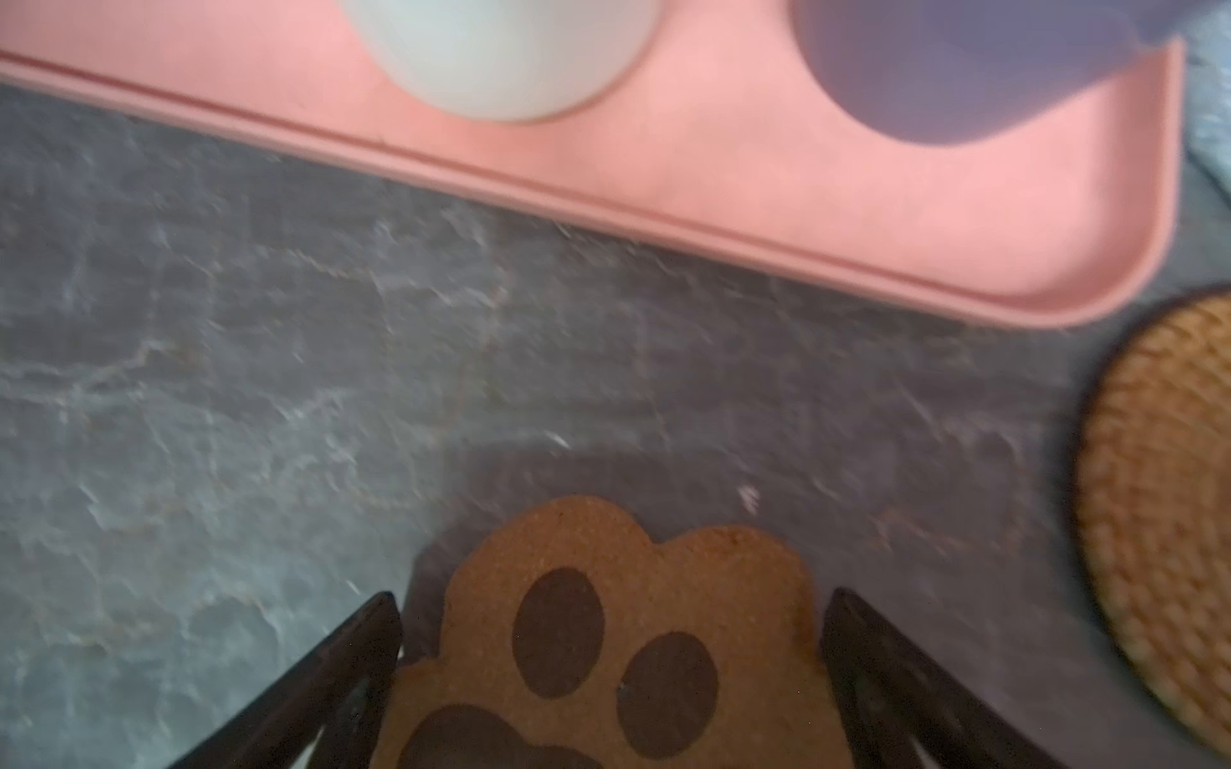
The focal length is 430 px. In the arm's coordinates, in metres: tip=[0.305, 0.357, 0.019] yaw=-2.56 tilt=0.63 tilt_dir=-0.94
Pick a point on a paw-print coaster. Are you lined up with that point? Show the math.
Paw-print coaster: at (620, 639)
Going straight down, the gripper lands at: (603, 611)
Gap right in the image ≈ 0.004 m
Gap up in the image ≈ -0.005 m
Image right, in the arm's axes = (cos(yaw), sin(yaw)) = (cos(-2.56), sin(-2.56)) = (-0.836, -0.549)
Image up, in the arm's axes = (-sin(yaw), cos(yaw)) = (0.549, -0.836)
Move = gap right × image right + gap up × image up = 0.004 × (-0.836, -0.549) + (-0.005) × (0.549, -0.836) = (-0.006, 0.002) m
Goal = tip + move = (0.305, 0.357) + (-0.006, 0.002) = (0.299, 0.359) m
Distance to move = √((-0.006)² + 0.002²) = 0.006 m
Lined up (within 0.02 m)? 0.006 < 0.02, so yes
